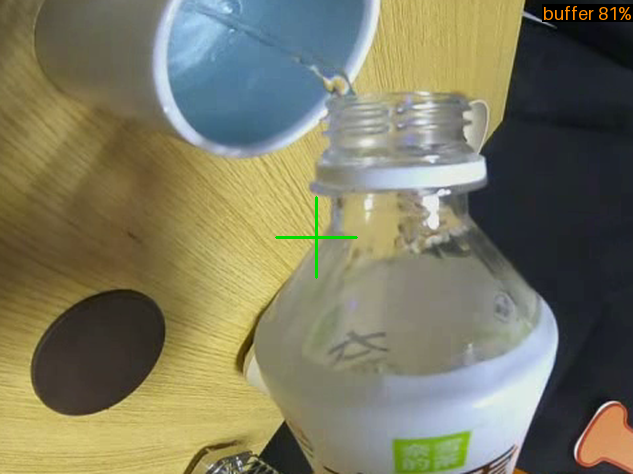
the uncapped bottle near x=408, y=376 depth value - 6.2 cm.
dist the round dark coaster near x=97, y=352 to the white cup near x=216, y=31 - 20.6 cm.
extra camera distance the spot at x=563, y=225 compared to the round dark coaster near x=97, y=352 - 37.9 cm.
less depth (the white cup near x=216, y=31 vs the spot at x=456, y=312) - The spot at x=456, y=312.
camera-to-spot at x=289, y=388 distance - 7.2 cm.
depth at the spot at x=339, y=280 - 7.6 cm.
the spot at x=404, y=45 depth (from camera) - 34.6 cm.
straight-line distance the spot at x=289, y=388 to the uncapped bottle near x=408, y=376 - 2.2 cm.
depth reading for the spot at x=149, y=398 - 30.2 cm.
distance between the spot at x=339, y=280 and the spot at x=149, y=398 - 29.6 cm.
